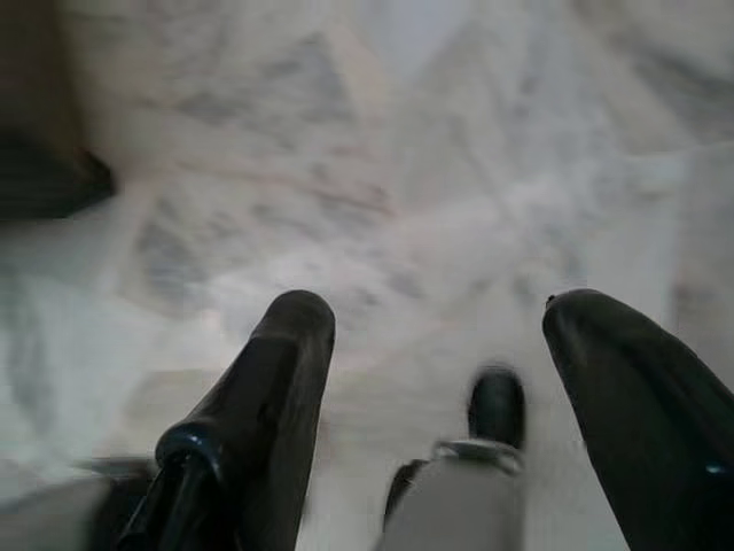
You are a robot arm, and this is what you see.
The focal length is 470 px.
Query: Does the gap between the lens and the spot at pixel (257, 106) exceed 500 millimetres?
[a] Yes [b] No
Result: [a]
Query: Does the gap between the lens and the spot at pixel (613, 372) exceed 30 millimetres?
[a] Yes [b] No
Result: [a]
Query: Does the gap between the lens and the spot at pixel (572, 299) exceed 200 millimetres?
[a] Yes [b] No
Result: [b]
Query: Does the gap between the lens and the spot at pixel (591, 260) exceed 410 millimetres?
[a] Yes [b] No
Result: [a]
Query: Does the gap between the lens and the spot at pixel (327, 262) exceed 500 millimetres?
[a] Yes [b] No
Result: [a]
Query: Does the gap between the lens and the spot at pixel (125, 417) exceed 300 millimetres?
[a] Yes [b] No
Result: [a]
